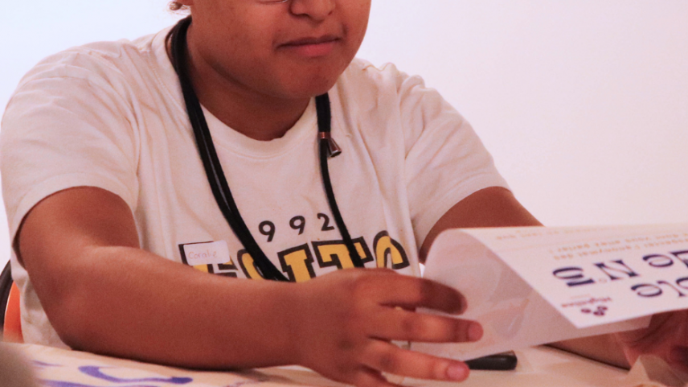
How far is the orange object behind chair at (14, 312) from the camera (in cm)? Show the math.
Opposite edges: (13, 282), (13, 342)
Real size ≈ 4.4 cm
Size in the image = 342 − 282 = 60 px
Focal length ≈ 2520 px
Depth = focal length × real size ÷ size in the image = 2520 × 4.4 ÷ 60 = 184.8 cm
